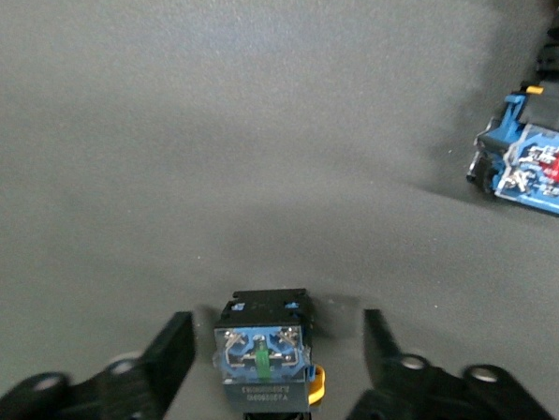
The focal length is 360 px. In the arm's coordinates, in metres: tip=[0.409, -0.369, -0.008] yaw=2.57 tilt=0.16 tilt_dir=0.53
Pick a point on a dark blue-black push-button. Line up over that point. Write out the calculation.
Dark blue-black push-button: at (263, 353)
Spot straight below the gripper: (279, 340)
Offset right in the picture ≈ -0.002 m
Offset up in the picture ≈ 0.011 m, ignoring height (the point only appears below the landing spot because of the viewpoint)
Picture right, in the arm's axes = (cos(yaw), sin(yaw)) = (cos(2.57), sin(2.57)) = (-0.841, 0.541)
Picture up, in the arm's axes = (-sin(yaw), cos(yaw)) = (-0.541, -0.841)
Move = offset right × picture right + offset up × picture up = -0.002 × (-0.841, 0.541) + 0.011 × (-0.541, -0.841) = (-0.004, -0.010) m
Goal = tip + move = (0.409, -0.369) + (-0.004, -0.010) = (0.405, -0.379) m
Length of the move = √((-0.004)² + (-0.010)²) = 0.011 m
Lined up to begin with (within 0.02 m)? 0.011 < 0.02, so yes
